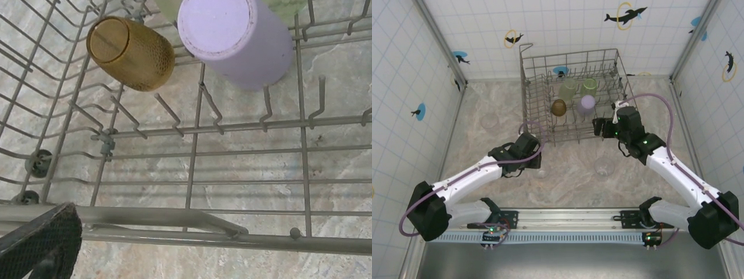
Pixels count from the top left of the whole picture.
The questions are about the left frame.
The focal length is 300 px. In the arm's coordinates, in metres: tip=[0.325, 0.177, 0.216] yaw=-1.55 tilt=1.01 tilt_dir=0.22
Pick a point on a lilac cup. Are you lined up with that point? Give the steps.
Lilac cup: at (233, 30)
Where the gripper would land if lowered straight down: (266, 240)
Offset right in the image ≈ -0.011 m
Offset up in the image ≈ 0.133 m
Image right, in the arm's axes = (cos(yaw), sin(yaw)) = (cos(-1.55), sin(-1.55)) = (0.021, -1.000)
Image up, in the arm's axes = (-sin(yaw), cos(yaw)) = (1.000, 0.021)
Move = offset right × image right + offset up × image up = -0.011 × (0.021, -1.000) + 0.133 × (1.000, 0.021) = (0.133, 0.014) m
Target = tip + move = (0.325, 0.177) + (0.133, 0.014) = (0.458, 0.191) m
Length of the move = √(0.133² + 0.014²) = 0.134 m
Lined up (within 0.02 m)? 0.134 ≥ 0.02, so no
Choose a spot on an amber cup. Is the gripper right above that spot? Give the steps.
Amber cup: at (129, 53)
Where the gripper would land if lowered straight down: (266, 240)
Offset right in the image ≈ -0.128 m
Offset up in the image ≈ 0.176 m
Image right, in the arm's axes = (cos(yaw), sin(yaw)) = (cos(-1.55), sin(-1.55)) = (0.021, -1.000)
Image up, in the arm's axes = (-sin(yaw), cos(yaw)) = (1.000, 0.021)
Move = offset right × image right + offset up × image up = -0.128 × (0.021, -1.000) + 0.176 × (1.000, 0.021) = (0.173, 0.132) m
Target = tip + move = (0.325, 0.177) + (0.173, 0.132) = (0.498, 0.309) m
Length of the move = √(0.173² + 0.132²) = 0.218 m
Lined up (within 0.02 m)? 0.218 ≥ 0.02, so no
